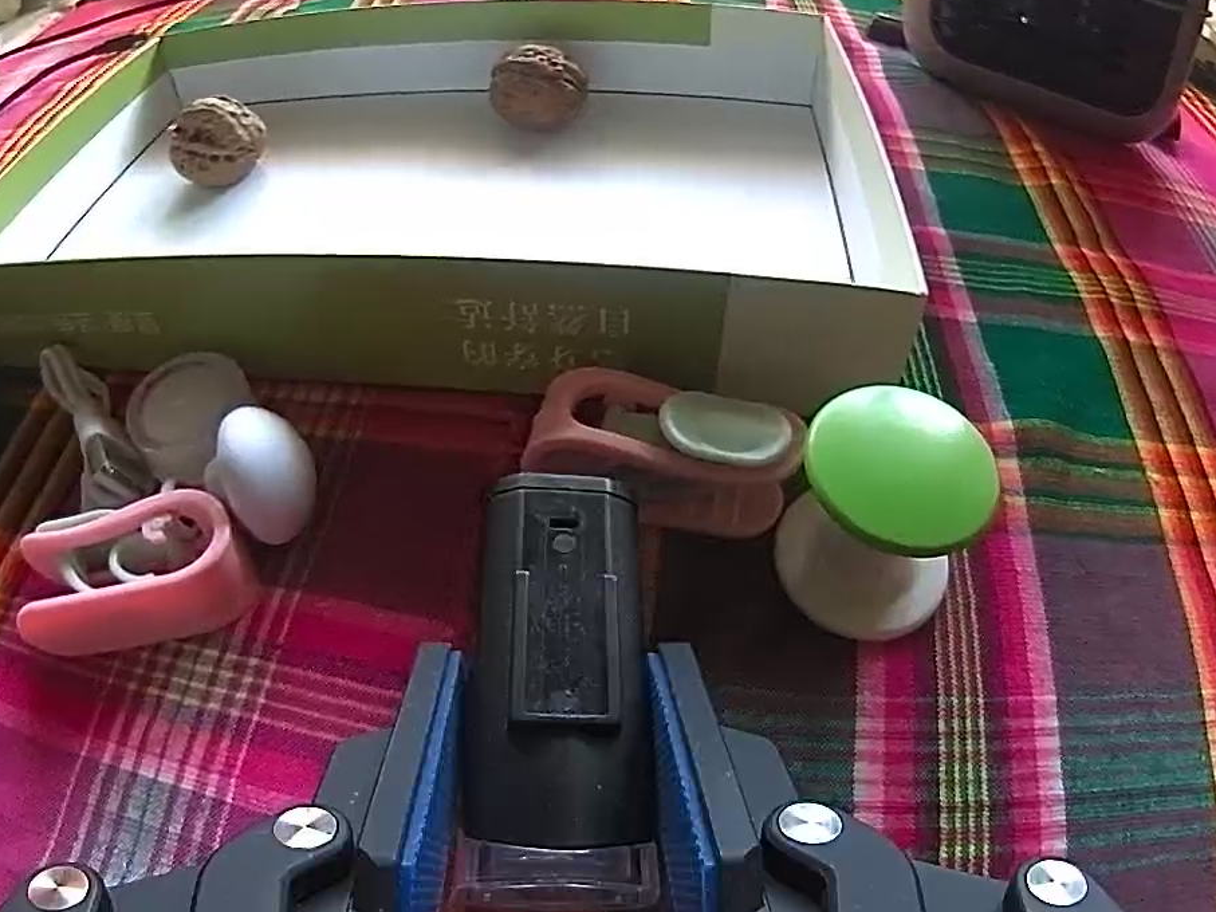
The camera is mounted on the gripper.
Prompt: Which image direction, left or right, takes a centred tool toward the green-capped knob at pixel (897, 466)?
Response: Right.

Prompt: Suppose the pink clip at pixel (204, 593) and the green-capped knob at pixel (897, 466) swapped positions. From the camera's view, which side of the green-capped knob at pixel (897, 466) would the pink clip at pixel (204, 593) sit on, right or left?
Response: Right.

Prompt: When a scanner sweeps this picture from top to bottom, does it reach the black cylinder at pixel (554, 745) later than the pink clip at pixel (204, 593)?
Response: Yes.

Prompt: Which way, leftward or rightward in the camera's view, must the pink clip at pixel (204, 593) be slid to knock into the black cylinder at pixel (554, 745)?
Response: Rightward.

